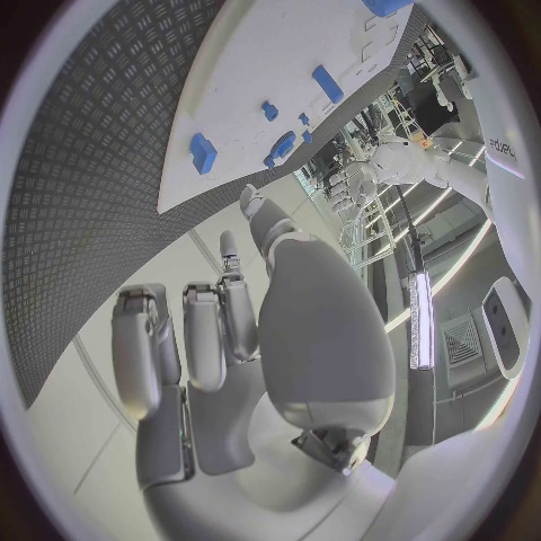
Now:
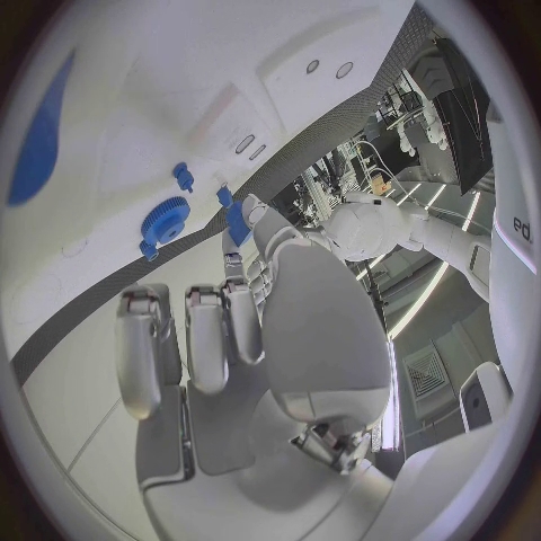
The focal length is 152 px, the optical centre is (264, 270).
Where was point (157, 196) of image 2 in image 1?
[285, 127]
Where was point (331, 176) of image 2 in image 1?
[369, 128]
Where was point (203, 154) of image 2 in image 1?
[309, 110]
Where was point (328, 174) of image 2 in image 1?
[366, 126]
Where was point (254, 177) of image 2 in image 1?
[317, 127]
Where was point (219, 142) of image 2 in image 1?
[316, 104]
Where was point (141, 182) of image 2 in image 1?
[288, 117]
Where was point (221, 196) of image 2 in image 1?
[304, 136]
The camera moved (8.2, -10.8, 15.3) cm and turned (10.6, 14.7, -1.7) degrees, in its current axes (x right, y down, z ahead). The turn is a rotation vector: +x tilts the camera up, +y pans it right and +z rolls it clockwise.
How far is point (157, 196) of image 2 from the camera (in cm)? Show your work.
In image 1: (285, 127)
Lens distortion: too large to triangulate
Depth ≈ 11.8 cm
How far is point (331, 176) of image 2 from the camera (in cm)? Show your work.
In image 1: (369, 128)
Lens distortion: too large to triangulate
Depth ≈ 68.4 cm
